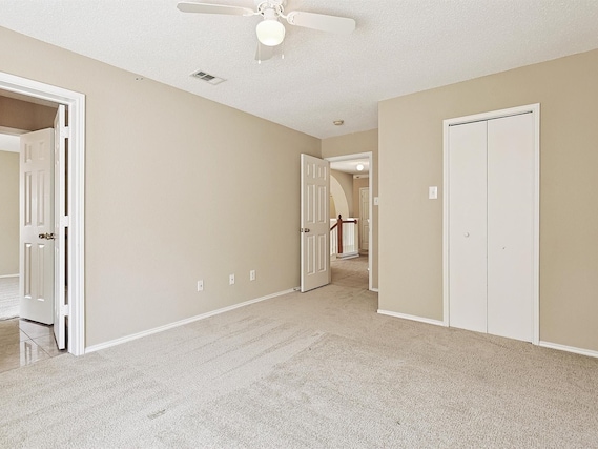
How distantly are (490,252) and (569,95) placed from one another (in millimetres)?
1431

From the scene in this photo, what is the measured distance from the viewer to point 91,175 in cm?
267

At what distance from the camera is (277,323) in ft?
11.0

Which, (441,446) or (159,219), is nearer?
(441,446)

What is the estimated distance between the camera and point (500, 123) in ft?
9.81

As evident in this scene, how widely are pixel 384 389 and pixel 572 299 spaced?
184 cm

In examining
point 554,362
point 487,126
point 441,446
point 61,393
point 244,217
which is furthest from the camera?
point 244,217

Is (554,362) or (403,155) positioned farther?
(403,155)

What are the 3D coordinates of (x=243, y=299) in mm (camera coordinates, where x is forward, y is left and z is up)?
(4033, 691, -923)

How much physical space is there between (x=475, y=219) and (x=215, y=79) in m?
2.79

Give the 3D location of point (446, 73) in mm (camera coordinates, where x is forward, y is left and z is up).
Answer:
(2970, -1324, 1364)

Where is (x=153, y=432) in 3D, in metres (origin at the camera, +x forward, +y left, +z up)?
(1.66, 0.74, -1.06)

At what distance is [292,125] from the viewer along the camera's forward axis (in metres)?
4.66

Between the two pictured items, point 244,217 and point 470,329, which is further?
point 244,217

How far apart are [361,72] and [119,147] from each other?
223 centimetres

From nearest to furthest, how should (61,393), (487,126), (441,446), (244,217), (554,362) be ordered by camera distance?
(441,446), (61,393), (554,362), (487,126), (244,217)

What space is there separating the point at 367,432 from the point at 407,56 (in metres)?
2.65

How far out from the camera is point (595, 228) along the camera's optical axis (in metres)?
2.61

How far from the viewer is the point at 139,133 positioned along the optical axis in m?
2.97

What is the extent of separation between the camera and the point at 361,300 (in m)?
4.32

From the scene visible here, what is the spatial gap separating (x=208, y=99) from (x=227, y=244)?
164cm

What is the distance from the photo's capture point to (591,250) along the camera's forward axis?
8.59 ft

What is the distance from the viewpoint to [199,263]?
352cm
